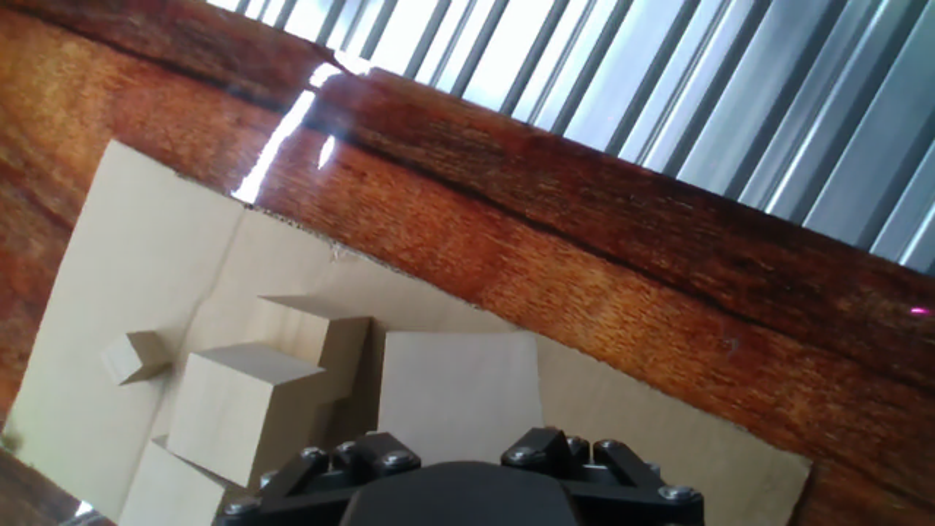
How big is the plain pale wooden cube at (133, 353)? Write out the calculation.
Physical size ≈ 3.8 cm
Opposite edges: (122, 335), (147, 377)
Size in the image = √((147 - 122)² + (377 - 335)²) = 49 px
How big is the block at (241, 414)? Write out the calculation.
Physical size ≈ 8.0 cm
Opposite edges: (217, 476), (268, 348)
Size in the image = √((268 - 217)² + (476 - 348)²) = 138 px
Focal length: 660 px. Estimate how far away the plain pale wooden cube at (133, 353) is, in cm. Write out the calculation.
Distance = focal length × physical size / size in the image = 660 × 3.8 / 49 = 51.2 cm
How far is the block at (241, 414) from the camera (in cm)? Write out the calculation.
Distance = focal length × physical size / size in the image = 660 × 8.0 / 138 = 38.3 cm
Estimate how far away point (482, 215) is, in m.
0.466
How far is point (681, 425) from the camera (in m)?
0.417
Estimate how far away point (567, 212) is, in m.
0.448
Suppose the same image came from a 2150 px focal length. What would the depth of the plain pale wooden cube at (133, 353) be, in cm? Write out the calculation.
Distance = focal length × physical size / size in the image = 2150 × 3.8 / 49 = 166.7 cm
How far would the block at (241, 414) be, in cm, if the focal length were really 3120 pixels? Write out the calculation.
Distance = focal length × physical size / size in the image = 3120 × 8.0 / 138 = 180.9 cm
